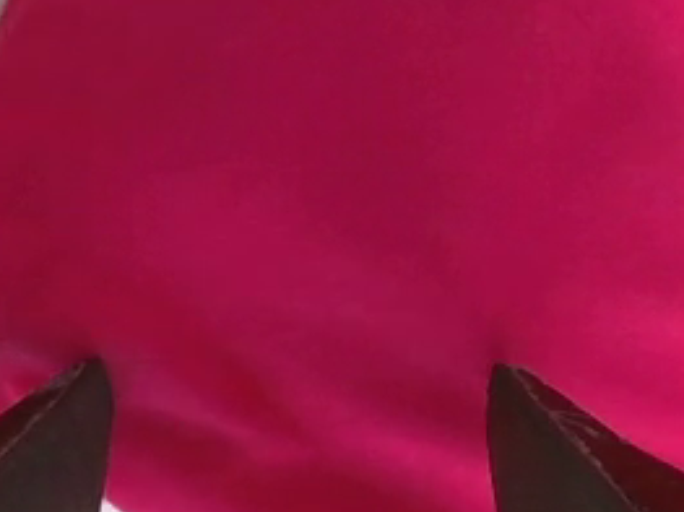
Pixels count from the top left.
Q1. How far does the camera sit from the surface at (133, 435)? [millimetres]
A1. Around 162 millimetres.

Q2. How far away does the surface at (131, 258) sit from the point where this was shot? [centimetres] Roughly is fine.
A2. It's 15 centimetres away.

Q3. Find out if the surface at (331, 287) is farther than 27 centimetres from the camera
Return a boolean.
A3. False

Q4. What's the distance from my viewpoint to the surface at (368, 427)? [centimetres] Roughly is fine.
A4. The surface at (368, 427) sits about 16 centimetres away.

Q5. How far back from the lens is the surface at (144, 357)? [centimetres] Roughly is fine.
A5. About 16 centimetres from the camera.

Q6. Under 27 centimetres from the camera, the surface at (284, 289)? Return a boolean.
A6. True

